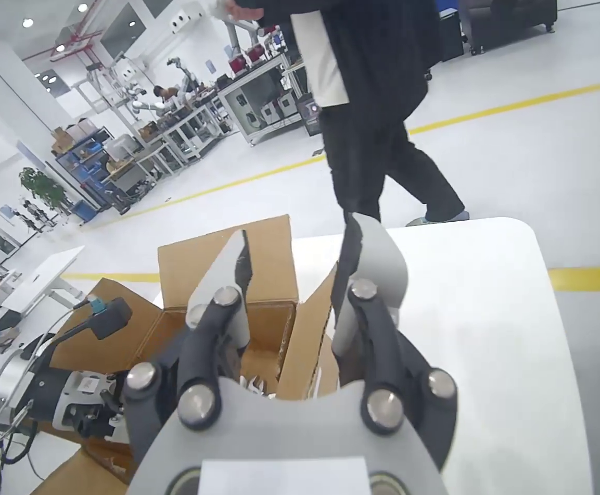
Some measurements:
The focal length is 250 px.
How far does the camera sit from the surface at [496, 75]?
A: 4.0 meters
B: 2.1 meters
B: 2.1 meters
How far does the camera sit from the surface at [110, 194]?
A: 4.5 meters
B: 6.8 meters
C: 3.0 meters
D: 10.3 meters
A: 4.5 meters
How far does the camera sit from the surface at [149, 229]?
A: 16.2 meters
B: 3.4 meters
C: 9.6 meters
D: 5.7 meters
B: 3.4 meters
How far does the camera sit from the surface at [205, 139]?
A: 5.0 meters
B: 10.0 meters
A: 5.0 meters
